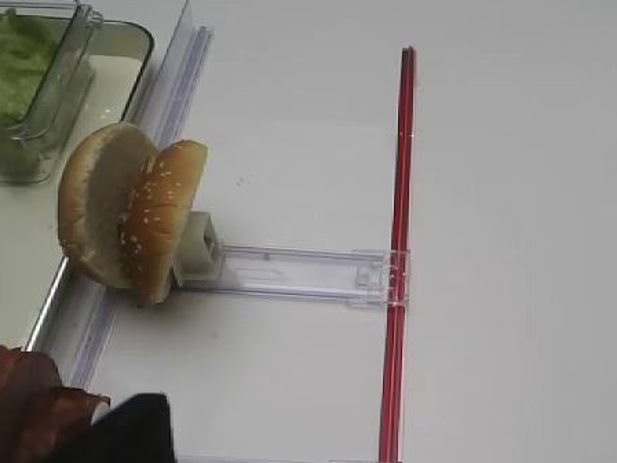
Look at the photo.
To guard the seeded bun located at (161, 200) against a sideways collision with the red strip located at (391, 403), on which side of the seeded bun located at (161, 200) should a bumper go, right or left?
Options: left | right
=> right
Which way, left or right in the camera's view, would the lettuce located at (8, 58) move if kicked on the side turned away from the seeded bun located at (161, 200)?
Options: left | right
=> right
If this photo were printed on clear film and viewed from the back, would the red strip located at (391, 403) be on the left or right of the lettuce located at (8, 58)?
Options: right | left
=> left
